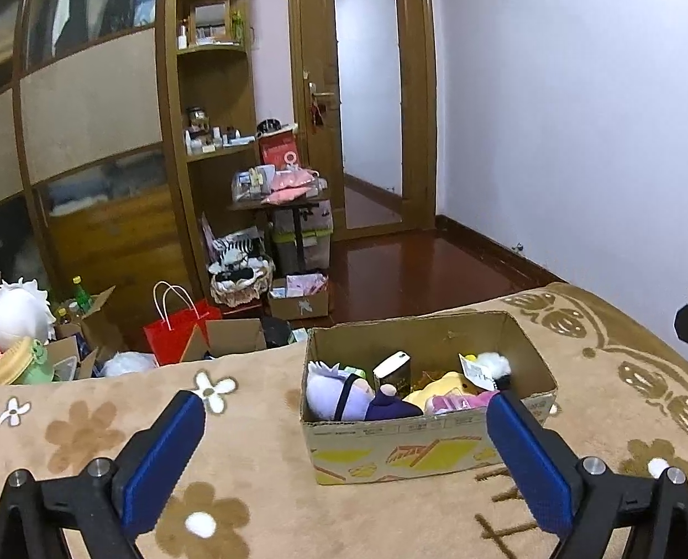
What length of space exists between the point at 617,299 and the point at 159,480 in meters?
1.517

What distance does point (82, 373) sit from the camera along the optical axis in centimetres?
65.7

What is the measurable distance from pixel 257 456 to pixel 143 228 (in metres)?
1.168

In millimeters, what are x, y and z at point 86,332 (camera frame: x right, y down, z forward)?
(-802, 153, 831)

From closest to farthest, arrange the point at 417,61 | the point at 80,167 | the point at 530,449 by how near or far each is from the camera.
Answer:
the point at 530,449 < the point at 80,167 < the point at 417,61

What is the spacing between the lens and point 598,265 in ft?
3.701

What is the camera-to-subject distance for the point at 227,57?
3.671 feet

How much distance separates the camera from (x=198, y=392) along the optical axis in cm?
41.8

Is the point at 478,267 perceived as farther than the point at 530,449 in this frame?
Yes

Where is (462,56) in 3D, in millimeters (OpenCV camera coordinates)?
(666, -1276, 1553)

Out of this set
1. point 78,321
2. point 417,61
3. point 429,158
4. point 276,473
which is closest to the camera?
point 276,473

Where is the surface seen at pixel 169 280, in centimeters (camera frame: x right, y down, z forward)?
(-71.4, -0.3, 127.0)

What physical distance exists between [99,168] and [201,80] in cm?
54.7

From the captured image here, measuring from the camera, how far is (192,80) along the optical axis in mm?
1127

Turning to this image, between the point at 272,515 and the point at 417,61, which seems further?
the point at 417,61

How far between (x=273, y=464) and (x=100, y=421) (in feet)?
0.870

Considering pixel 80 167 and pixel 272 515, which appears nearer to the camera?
pixel 272 515

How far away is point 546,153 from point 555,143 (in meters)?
0.074

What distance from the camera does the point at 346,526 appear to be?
0.251 meters

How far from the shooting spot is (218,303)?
49.19 inches

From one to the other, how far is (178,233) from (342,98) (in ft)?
3.942

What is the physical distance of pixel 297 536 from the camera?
0.792 feet

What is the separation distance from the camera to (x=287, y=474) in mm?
306
